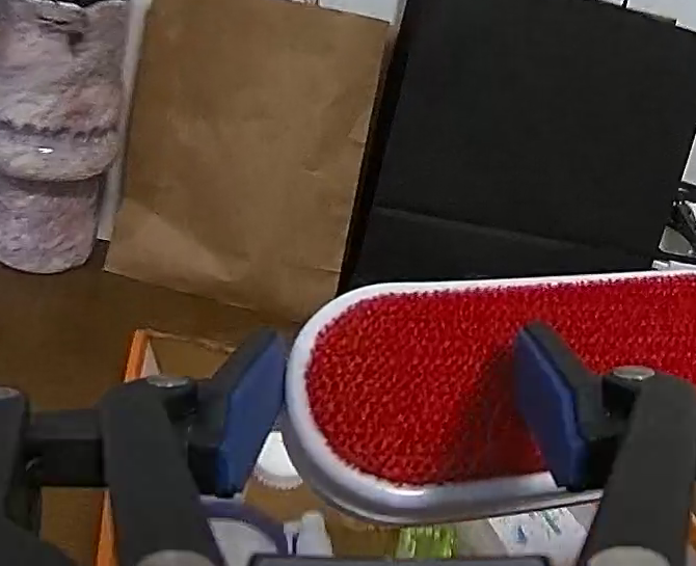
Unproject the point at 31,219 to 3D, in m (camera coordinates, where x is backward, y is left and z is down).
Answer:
(-0.612, 0.265, -0.045)

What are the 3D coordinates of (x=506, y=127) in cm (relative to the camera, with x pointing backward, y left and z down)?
(-58.5, -12.3, -11.9)

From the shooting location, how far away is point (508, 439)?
151 millimetres

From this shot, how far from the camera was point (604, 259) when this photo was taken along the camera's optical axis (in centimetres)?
63.3

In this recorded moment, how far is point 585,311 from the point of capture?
169 mm

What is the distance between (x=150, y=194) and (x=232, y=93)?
0.385ft

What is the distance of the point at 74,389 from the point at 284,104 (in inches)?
11.00

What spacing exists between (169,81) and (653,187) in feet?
1.357

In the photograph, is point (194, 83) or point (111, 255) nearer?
point (194, 83)

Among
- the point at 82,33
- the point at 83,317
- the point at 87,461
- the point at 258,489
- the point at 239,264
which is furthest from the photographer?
the point at 239,264

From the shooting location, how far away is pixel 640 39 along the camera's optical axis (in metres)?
0.552

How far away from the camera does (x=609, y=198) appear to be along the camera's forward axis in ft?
2.001

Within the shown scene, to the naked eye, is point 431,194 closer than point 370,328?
No

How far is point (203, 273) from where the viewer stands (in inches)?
26.10

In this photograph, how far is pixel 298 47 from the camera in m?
0.601

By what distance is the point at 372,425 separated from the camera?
0.493 feet

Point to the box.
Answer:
(143, 355)

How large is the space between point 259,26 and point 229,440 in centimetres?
54.4
